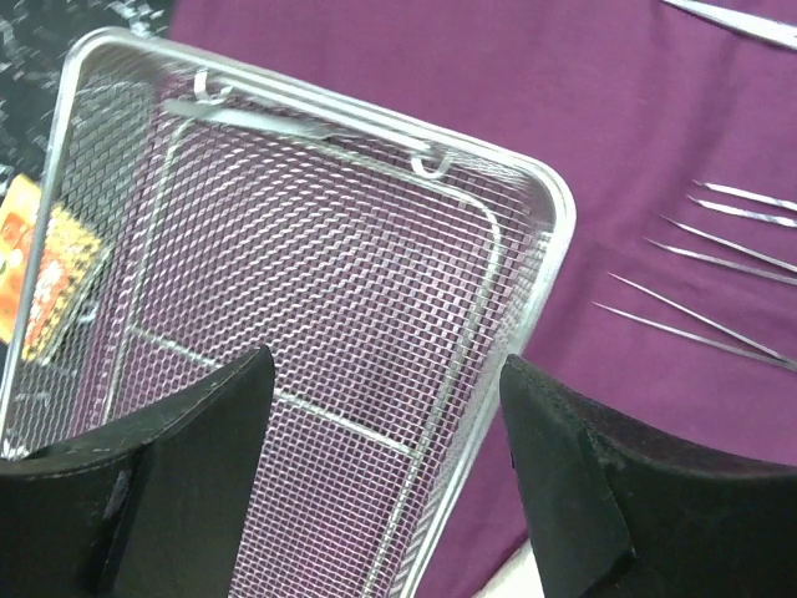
Would you say the tweezers @ x=767, y=355 is left or right of the gripper?
(A) left
(B) right
Answer: B
How far ahead of the fingertips, along the approach axis, is the tweezers @ x=767, y=355?
(A) 0.6 cm
(B) 1.3 cm
(C) 2.7 cm
(D) 5.7 cm
Answer: D
